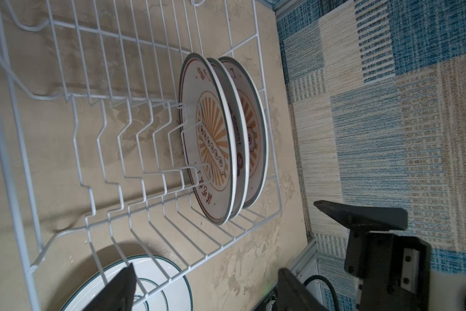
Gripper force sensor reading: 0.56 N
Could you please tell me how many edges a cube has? A cube has twelve edges.
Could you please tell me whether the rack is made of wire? Yes, it is.
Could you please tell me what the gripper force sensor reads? It reads 0.56 N.
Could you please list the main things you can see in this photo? I can see a white wire rack, several plates, a patterned blue and beige surface, and dark gripper parts.
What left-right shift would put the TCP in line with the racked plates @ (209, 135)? Right: 0.9 cm.
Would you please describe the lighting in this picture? Rather dim and soft.
